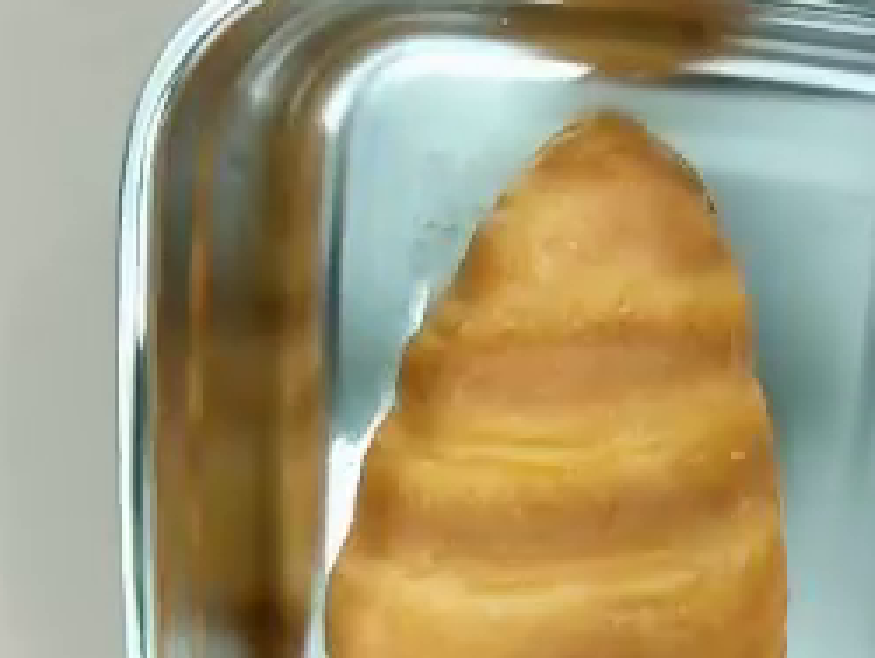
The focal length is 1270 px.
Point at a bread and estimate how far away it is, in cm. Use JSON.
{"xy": [558, 582], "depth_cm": 16.4}
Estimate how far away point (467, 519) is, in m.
0.17
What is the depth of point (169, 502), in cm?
15.5
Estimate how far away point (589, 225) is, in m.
0.17
